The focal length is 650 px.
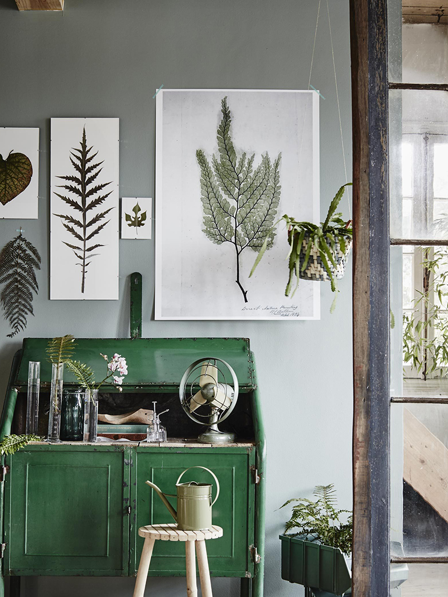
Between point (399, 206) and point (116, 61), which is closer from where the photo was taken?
point (399, 206)

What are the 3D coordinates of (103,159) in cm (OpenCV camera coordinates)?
(-64, -74, 348)

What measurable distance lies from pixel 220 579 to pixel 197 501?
888mm

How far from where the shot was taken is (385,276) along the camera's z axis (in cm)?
200

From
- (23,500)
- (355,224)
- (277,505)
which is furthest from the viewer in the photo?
(277,505)

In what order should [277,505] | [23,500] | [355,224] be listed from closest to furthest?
[355,224]
[23,500]
[277,505]

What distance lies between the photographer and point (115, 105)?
3.51 meters

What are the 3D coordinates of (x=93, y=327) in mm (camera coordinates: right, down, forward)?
(-692, 154, 3440)

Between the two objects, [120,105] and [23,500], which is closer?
[23,500]

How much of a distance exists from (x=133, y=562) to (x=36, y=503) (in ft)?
1.67

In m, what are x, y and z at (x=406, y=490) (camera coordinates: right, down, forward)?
(0.54, 0.57, 1.93)

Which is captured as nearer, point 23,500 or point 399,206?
point 399,206

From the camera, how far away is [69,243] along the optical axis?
345 cm

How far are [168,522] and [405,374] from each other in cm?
143

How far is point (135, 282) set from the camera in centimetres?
344

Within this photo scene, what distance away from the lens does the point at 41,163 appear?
348 cm

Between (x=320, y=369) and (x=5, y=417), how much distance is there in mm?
1612

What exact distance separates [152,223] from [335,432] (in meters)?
1.47

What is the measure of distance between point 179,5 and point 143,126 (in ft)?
2.25

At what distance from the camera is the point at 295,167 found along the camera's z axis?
11.5 feet

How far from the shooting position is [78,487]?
9.53 ft

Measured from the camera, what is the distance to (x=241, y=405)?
3.36 metres

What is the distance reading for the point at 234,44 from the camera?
11.7ft
